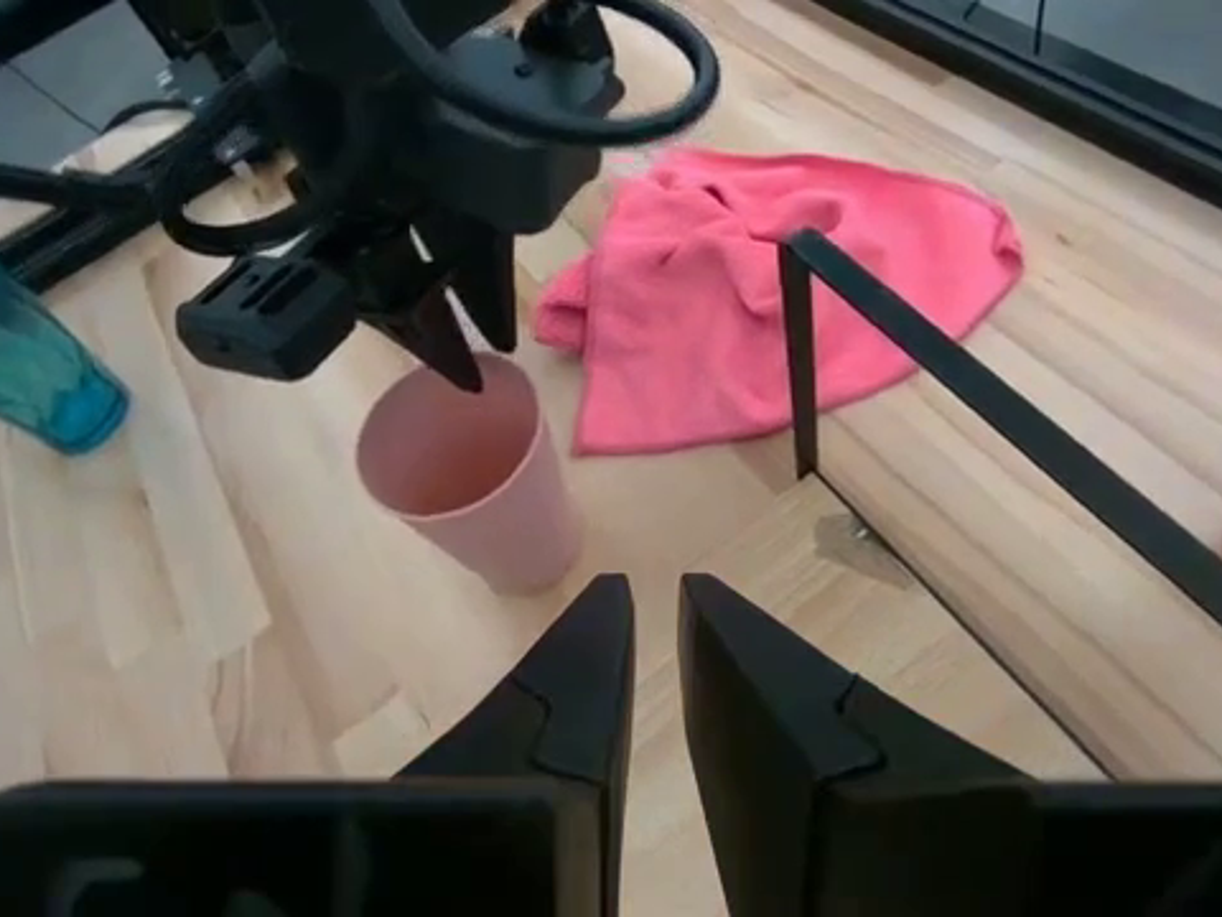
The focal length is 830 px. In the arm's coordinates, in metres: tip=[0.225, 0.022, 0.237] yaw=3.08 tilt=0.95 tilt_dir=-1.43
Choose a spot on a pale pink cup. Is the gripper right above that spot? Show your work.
Pale pink cup: pixel (454, 447)
Spot straight below the gripper: (791, 856)
Error right in the picture ≈ -0.125 m
Error up in the picture ≈ 0.165 m
Picture right, in the arm's axes = (cos(yaw), sin(yaw)) = (cos(3.08), sin(3.08)) = (-0.998, 0.062)
Picture up, in the arm's axes = (-sin(yaw), cos(yaw)) = (-0.062, -0.998)
Move = error right * picture right + error up * picture up = -0.125 * (-0.998, 0.062) + 0.165 * (-0.062, -0.998) = (0.115, -0.172) m
Target = tip + move = (0.225, 0.022) + (0.115, -0.172) = (0.340, -0.150) m
Length of the move = sqrt(0.115^2 + (-0.172)^2) = 0.207 m
Lined up (within 0.02 m)? 0.207 >= 0.02, so no
